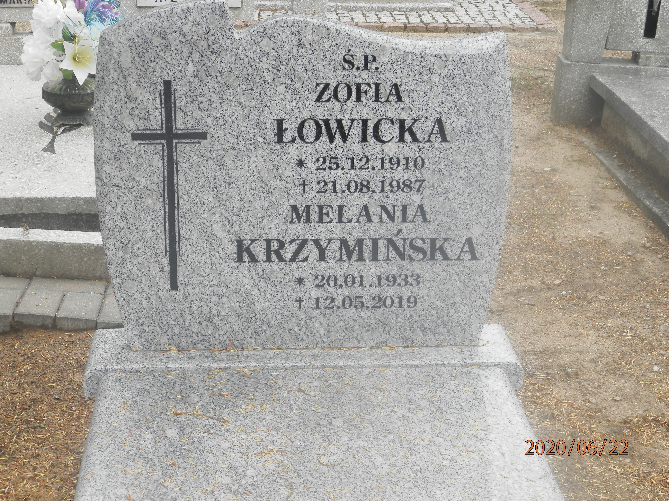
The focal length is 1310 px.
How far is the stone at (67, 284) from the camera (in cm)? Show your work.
Endpoints: (30, 283), (105, 287)
True span ≈ 20.0 cm
Span in pixels = sqrt((105 - 30)^2 + (287 - 283)^2) = 75 px
Depth = focal length * true span / span in pixels = 1310 * 20.0 / 75 = 349.3 cm
